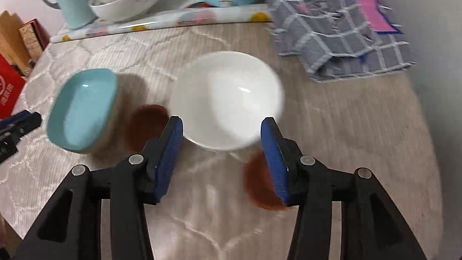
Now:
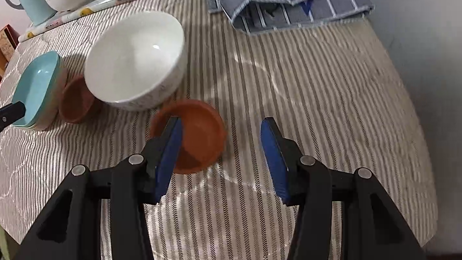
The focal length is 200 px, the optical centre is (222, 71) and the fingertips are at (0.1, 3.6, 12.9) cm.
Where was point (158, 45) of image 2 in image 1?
[246, 87]
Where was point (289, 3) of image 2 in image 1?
[353, 56]
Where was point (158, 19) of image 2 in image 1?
[245, 61]
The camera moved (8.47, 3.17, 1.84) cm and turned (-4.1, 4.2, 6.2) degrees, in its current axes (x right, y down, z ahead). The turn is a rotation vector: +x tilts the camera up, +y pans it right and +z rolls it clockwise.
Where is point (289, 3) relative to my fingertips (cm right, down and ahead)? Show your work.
Same point in image 1: (353, 56)
Lens distortion: too large to triangulate
Depth by eye ≈ 26.1 cm
Right of the camera ≈ 9.6 cm
Down from the camera ≈ -9.5 cm
From the fingertips = (right, down, depth) - fingertips = (9.6, -9.5, 26.1) - (0.1, 3.6, 12.9) = (9.5, -13.1, 13.2) cm
Between the fingers? no
